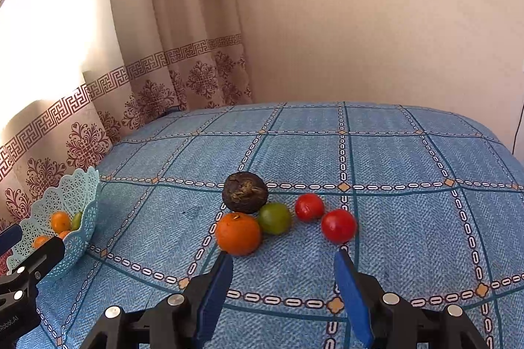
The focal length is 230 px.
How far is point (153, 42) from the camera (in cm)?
44.9
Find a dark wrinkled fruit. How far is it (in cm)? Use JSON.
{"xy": [245, 192], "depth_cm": 19.4}
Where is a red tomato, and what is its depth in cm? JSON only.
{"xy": [337, 225], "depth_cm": 17.9}
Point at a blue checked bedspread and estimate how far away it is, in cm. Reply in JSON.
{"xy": [455, 222], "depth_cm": 17.5}
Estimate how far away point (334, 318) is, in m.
0.141
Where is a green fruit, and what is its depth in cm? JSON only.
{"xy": [274, 218], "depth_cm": 19.2}
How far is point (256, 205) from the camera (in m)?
0.199
